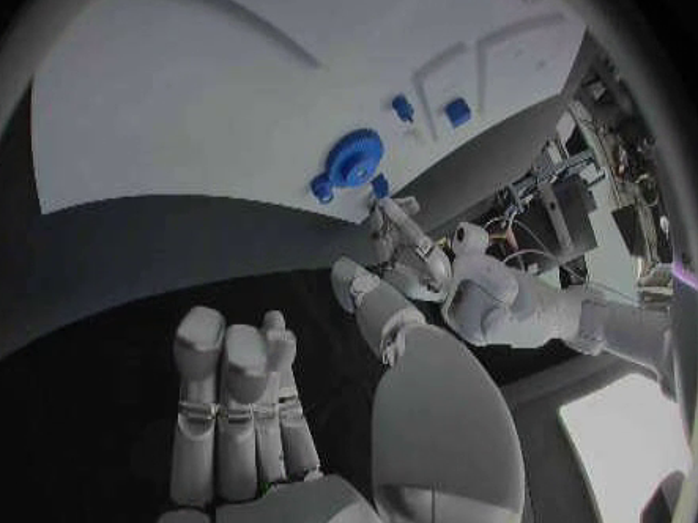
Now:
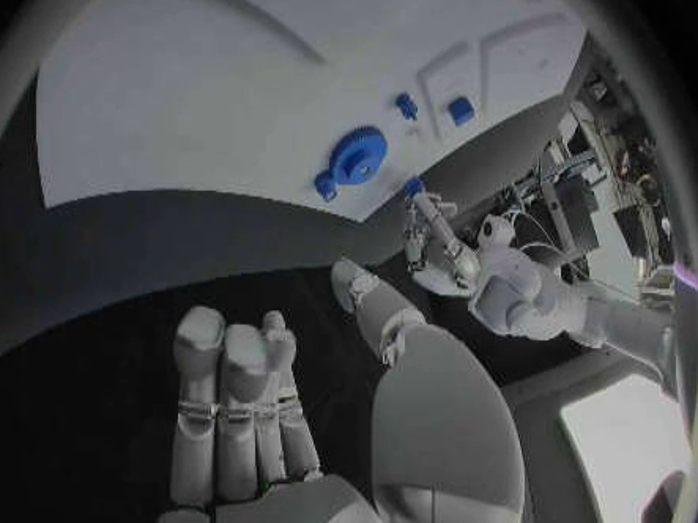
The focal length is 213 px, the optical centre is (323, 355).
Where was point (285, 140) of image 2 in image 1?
[281, 145]
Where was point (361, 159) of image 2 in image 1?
[358, 162]
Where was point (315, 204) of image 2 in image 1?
[312, 206]
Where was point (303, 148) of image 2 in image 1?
[299, 152]
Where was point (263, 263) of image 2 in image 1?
[262, 265]
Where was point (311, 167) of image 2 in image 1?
[307, 170]
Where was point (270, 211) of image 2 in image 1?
[267, 214]
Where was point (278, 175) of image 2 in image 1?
[274, 179]
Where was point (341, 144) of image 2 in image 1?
[337, 147]
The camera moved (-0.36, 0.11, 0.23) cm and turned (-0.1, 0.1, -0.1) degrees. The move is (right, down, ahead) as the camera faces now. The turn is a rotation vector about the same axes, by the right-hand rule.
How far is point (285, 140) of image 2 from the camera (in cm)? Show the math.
Match in image 1: (281, 145)
Lens distortion: too large to triangulate
Depth by eye ~ 13.2 cm
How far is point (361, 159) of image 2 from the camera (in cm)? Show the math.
Match in image 1: (358, 162)
Lens distortion: too large to triangulate
Depth by eye ~ 16.0 cm
